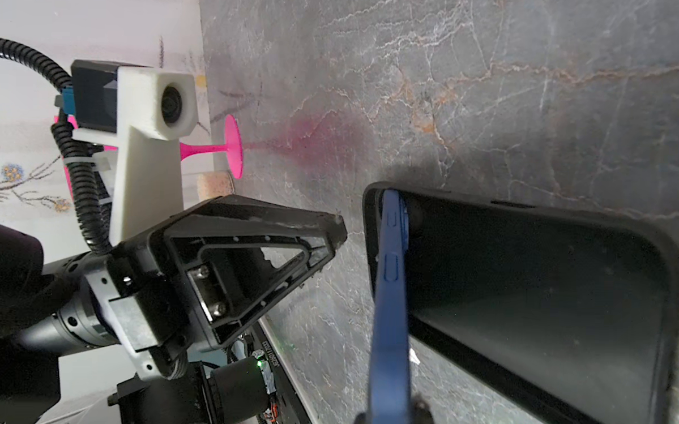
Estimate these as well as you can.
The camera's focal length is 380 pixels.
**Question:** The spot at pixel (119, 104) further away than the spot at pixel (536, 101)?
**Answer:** Yep

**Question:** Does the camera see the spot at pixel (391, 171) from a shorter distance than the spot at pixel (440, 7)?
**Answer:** Nope

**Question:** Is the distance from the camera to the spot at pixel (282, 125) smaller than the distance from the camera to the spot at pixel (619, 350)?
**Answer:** Nope

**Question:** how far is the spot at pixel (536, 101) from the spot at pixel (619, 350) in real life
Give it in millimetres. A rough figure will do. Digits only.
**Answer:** 80

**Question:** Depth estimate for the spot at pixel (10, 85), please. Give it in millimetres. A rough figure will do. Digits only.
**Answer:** 547

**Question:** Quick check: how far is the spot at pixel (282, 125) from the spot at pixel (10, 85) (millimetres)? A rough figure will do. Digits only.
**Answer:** 420

